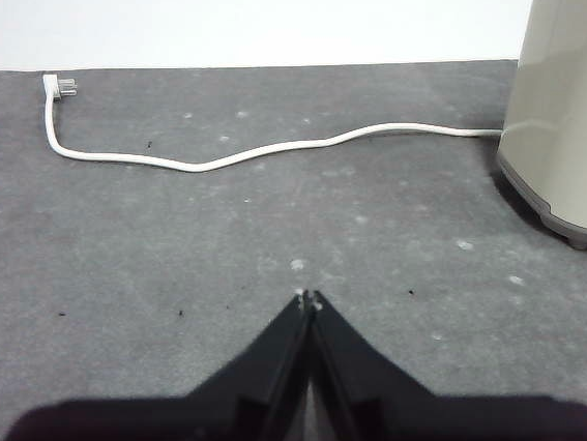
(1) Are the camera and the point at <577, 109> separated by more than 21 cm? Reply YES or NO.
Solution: YES
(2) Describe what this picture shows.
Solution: A white power cord with a plug stretches across a speckled gray surface to a partly visible beige appliance on the right, with dark gripper fingers at the bottom.
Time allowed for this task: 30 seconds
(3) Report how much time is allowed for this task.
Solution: 30 seconds
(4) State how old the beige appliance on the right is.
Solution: I can't tell the appliance's age from the photo.
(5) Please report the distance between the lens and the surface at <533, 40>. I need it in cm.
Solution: 34.1 cm
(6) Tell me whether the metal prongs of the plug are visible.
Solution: Yes, they are visible.
